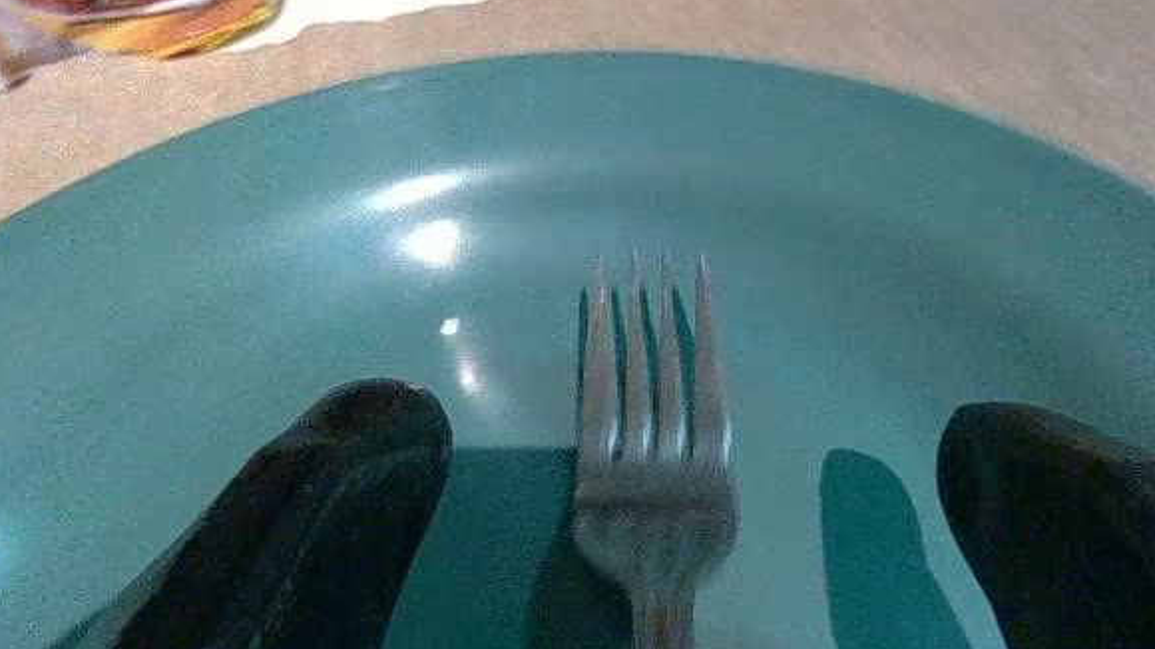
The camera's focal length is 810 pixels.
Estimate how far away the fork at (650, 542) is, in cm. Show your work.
Actual size ~ 2.3 cm
Edge pixels: (574, 542), (733, 542)
Size in pixels = 733 - 574 = 159 px
Depth = focal length * actual size / size in pixels = 810 * 2.3 / 159 = 11.7 cm
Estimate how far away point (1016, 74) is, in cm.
22.7
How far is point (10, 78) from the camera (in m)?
0.22
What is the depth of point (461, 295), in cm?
14.7
